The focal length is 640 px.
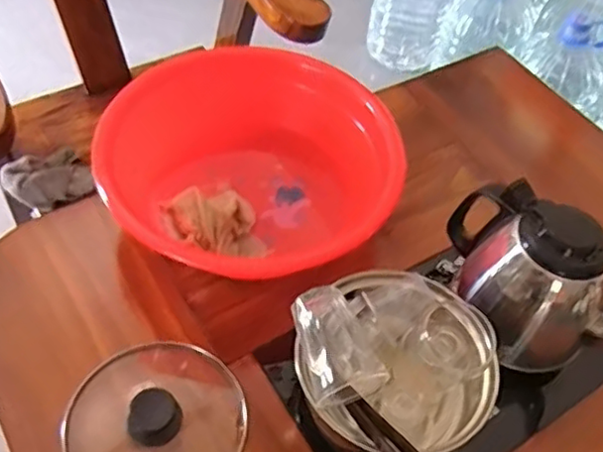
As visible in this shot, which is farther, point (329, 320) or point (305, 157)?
point (305, 157)

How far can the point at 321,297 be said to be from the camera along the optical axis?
1.667 feet

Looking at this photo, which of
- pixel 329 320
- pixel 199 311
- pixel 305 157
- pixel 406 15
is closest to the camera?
pixel 329 320

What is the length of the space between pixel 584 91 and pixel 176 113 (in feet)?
3.806

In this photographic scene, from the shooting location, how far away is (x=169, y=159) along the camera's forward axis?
28.74 inches

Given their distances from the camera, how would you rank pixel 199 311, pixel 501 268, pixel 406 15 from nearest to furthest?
1. pixel 501 268
2. pixel 199 311
3. pixel 406 15

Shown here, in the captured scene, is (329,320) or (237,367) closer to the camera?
(329,320)

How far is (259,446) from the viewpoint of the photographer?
0.550 metres

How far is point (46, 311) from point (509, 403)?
19.35 inches

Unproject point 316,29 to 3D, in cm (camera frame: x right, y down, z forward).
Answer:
(2.6, -33.9, 109.7)

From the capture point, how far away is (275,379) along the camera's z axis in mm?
594

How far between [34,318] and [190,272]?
6.22 inches

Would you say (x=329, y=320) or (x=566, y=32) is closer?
(x=329, y=320)

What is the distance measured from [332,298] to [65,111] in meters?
0.956

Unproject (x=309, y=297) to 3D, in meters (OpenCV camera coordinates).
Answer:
(0.007, 0.057, 0.508)

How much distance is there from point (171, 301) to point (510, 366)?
1.113 feet

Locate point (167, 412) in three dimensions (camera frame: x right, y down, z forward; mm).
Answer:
(-111, 155, 528)

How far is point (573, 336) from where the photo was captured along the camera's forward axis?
1.881ft

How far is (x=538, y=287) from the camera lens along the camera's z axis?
55.4cm

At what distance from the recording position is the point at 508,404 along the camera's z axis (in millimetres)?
687

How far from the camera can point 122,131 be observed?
0.665m

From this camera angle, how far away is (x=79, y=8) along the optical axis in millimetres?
1226

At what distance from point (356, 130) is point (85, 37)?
0.820 metres
